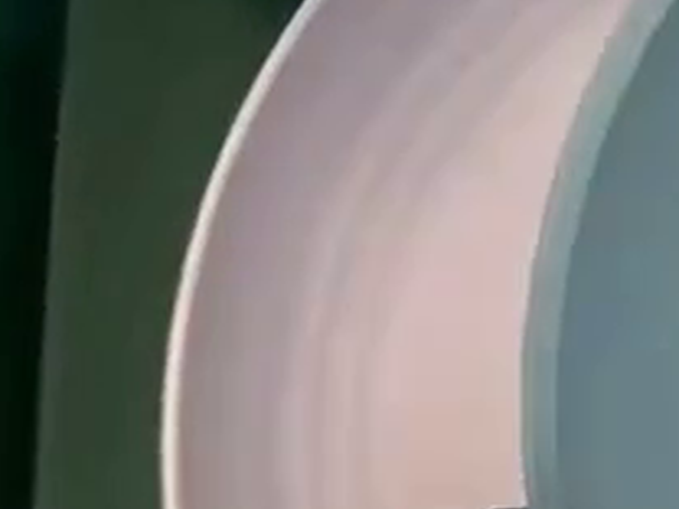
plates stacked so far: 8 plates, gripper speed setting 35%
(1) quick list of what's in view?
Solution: pale curved plate or bowl, blue-grey round shape, dark green surface
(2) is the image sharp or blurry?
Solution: soft and blurry, low detail
(3) Tell me how far into the scene pixel 474,500 sits, measured from the camera. Measure in meters.
Solution: 0.167
(4) Which object, pixel 190,203 or pixel 426,73, has more distance to the camera?
Solution: pixel 190,203
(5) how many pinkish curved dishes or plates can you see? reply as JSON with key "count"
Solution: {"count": 1}
(6) How far do you reckon pixel 190,203 is from the lavender plate at 350,363? Measure in meters.
Solution: 0.049
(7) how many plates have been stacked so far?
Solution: 8 plates
